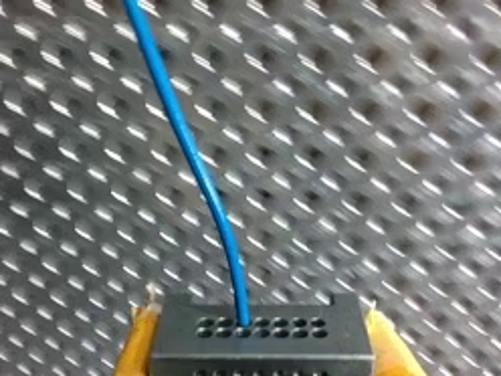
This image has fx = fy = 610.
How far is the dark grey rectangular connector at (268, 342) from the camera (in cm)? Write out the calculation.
True size ≈ 4.0 cm
Endpoints: (154, 344), (368, 342)
Size in the image = sqrt((368 - 154)^2 + (344 - 342)^2) = 214 px
Distance = focal length * true size / size in the image = 610 * 4.0 / 214 = 11.4 cm
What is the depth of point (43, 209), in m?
0.276
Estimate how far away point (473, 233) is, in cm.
25.2
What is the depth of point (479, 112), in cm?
22.6
